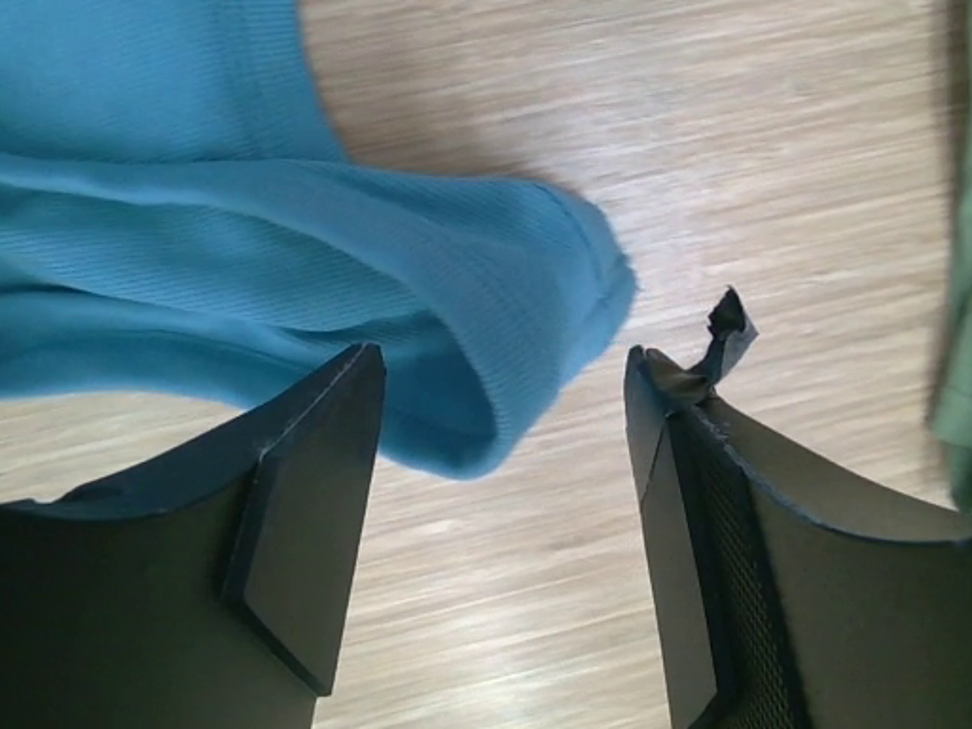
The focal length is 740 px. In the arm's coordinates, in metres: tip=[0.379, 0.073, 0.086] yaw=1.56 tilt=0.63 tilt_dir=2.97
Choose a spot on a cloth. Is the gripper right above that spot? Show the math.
Cloth: at (143, 214)
Going straight down, the gripper lands at: (491, 335)
Error right in the picture ~ -0.088 m
Error up in the picture ~ 0.022 m
Picture right, in the arm's axes = (cos(yaw), sin(yaw)) = (cos(1.56), sin(1.56)) = (0.011, 1.000)
Picture up, in the arm's axes = (-sin(yaw), cos(yaw)) = (-1.000, 0.011)
Move = error right * picture right + error up * picture up = -0.088 * (0.011, 1.000) + 0.022 * (-1.000, 0.011) = (-0.023, -0.088) m
Target = tip + move = (0.379, 0.073) + (-0.023, -0.088) = (0.356, -0.015) m
Length of the move = sqrt((-0.023)**2 + (-0.088)**2) = 0.091 m
Lined up (within 0.02 m)? 0.091 >= 0.02, so no
